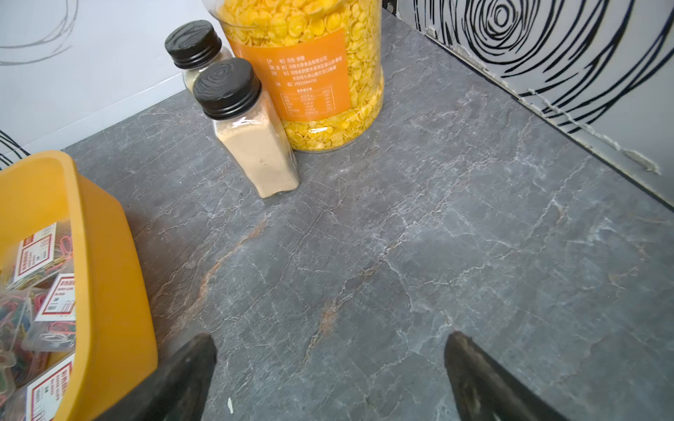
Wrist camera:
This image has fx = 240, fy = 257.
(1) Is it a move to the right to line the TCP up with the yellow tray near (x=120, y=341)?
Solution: No.
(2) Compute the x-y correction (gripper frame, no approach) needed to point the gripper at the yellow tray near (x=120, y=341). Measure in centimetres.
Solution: You'd move 13.4 centimetres left and 4.9 centimetres down.
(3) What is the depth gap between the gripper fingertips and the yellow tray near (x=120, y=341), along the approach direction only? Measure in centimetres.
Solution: Close to 3.6 centimetres.
